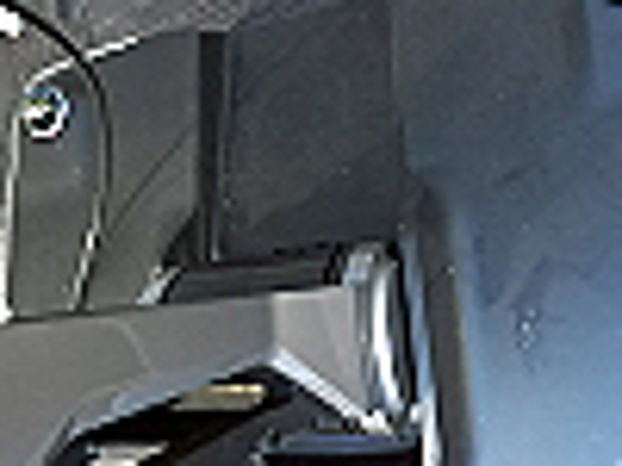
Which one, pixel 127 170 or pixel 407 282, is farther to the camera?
pixel 127 170

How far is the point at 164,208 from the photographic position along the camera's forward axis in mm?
493

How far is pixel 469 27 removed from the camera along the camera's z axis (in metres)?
0.411

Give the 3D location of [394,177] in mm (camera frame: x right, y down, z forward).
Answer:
(69, -46, 439)

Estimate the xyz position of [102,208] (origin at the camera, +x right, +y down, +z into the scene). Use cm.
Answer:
(-19.4, -2.3, 52.2)

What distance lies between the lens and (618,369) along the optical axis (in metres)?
0.328

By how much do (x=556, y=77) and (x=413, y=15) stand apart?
4.93 inches

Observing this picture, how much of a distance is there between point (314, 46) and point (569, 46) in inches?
8.92

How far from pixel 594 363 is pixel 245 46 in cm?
41.7

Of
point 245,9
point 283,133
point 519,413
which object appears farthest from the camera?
point 245,9

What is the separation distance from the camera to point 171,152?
1.656ft

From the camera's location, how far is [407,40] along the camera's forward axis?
0.430m

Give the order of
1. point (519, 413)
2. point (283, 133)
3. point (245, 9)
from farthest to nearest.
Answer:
point (245, 9)
point (283, 133)
point (519, 413)

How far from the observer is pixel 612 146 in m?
0.356

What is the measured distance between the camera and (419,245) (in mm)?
392

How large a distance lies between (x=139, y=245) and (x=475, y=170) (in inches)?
11.76

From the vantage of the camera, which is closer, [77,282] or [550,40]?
[550,40]

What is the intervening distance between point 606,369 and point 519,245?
96mm

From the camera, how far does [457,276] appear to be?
14.85 inches

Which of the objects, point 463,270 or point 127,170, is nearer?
point 463,270

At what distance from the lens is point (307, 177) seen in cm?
47.7

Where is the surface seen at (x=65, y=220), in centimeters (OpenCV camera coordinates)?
(-23.5, -1.2, 53.9)

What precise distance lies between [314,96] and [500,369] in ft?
0.934
